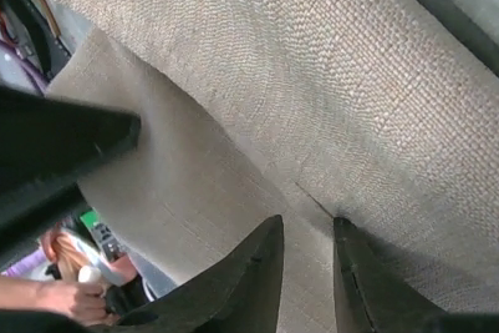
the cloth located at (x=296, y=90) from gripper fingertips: 5 cm.
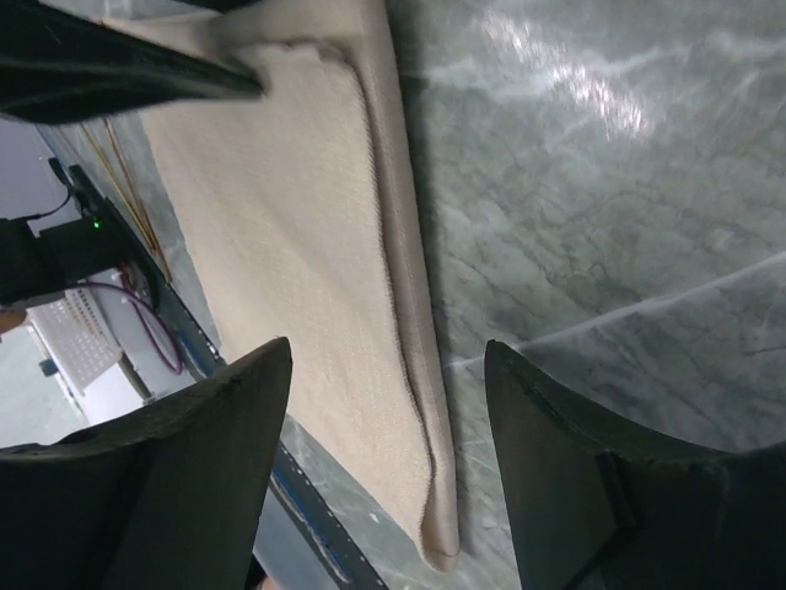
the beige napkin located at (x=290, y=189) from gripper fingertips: 9 cm.
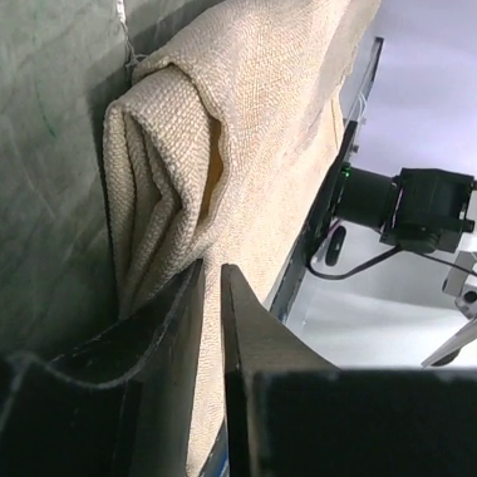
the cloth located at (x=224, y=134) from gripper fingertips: 5 cm.
